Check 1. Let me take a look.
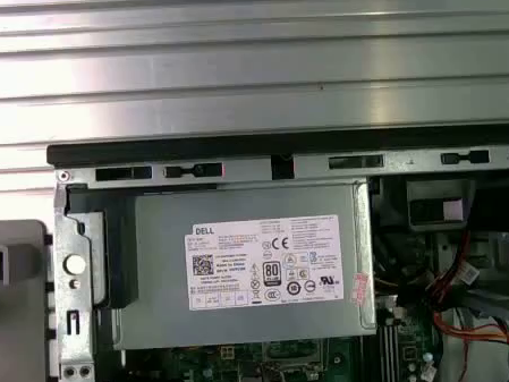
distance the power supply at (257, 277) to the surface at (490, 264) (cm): 25
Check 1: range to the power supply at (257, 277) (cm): 22
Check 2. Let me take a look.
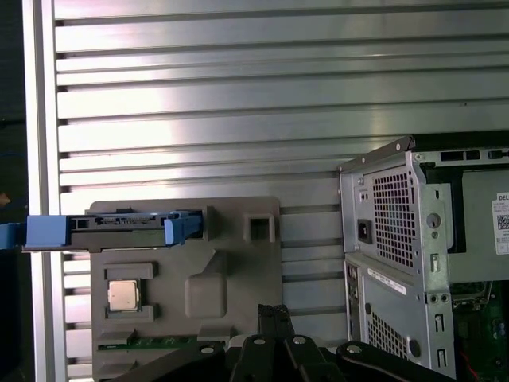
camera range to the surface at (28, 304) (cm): 115
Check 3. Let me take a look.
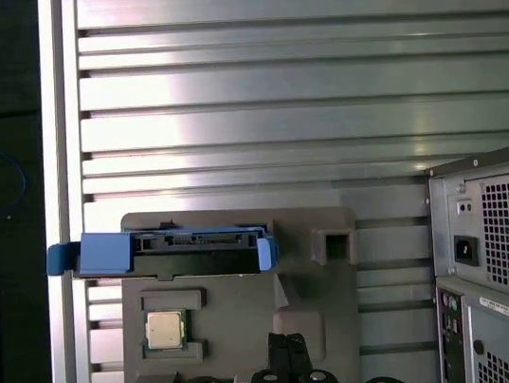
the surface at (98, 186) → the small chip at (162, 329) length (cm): 15
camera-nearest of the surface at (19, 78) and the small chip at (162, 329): small chip at (162, 329)
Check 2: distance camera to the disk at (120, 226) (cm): 21
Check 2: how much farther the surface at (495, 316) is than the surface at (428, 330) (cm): 16
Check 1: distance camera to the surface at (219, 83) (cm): 38
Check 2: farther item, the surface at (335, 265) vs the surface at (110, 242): surface at (335, 265)
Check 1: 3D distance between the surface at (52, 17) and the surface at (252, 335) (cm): 32
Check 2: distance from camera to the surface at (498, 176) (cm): 21
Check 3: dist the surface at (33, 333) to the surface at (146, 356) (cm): 104
